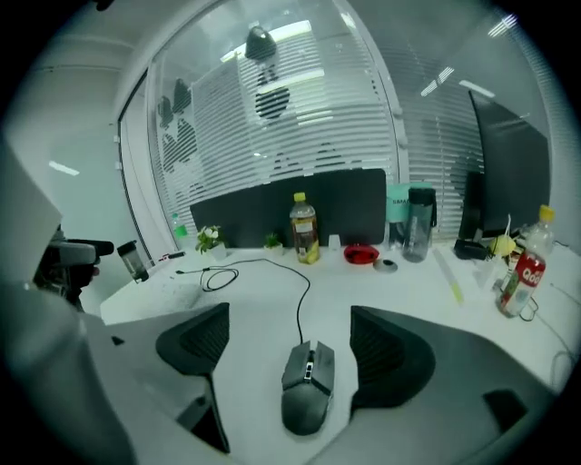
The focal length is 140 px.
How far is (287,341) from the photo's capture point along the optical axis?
0.194 m

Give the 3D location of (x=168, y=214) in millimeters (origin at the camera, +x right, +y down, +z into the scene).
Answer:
(-805, -142, 723)

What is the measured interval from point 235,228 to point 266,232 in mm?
141

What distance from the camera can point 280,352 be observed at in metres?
0.177

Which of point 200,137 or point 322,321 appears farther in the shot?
point 200,137

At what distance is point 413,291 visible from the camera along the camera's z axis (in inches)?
8.53

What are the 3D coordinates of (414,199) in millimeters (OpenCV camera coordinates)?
(298, -89, 257)

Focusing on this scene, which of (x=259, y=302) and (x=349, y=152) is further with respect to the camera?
(x=349, y=152)

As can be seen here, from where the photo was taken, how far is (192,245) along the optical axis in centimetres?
64.0

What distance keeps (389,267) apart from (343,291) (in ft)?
0.487

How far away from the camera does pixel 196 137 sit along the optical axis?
50.1cm

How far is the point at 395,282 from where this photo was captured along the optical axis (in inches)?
10.11

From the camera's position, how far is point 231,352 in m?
0.180

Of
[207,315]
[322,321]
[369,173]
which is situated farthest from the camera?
[369,173]

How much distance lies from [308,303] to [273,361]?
0.128m

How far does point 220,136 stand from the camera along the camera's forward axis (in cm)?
47.2

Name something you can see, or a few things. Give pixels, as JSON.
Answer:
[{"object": "dark grey computer mouse", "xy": [309, 388]}]

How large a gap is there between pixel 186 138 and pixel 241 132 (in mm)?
365
